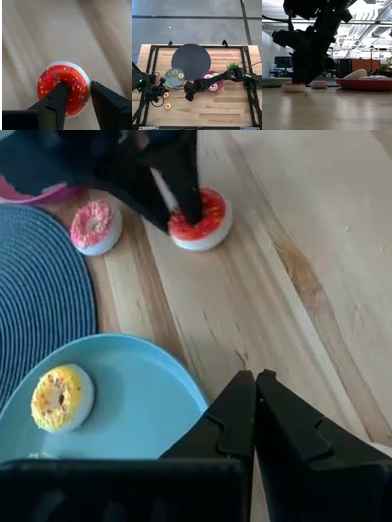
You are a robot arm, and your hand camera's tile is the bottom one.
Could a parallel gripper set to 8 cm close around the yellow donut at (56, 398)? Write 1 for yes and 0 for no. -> 1
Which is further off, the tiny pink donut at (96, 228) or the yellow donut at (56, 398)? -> the tiny pink donut
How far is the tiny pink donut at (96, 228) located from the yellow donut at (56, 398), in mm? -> 142 mm
